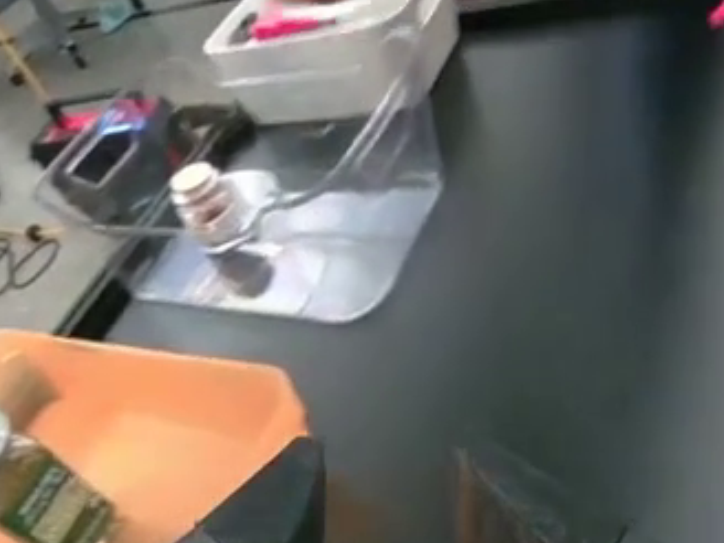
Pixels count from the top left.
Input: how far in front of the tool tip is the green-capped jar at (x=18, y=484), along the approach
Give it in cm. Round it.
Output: around 21cm
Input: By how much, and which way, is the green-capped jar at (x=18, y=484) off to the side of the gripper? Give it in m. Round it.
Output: left: 0.16m
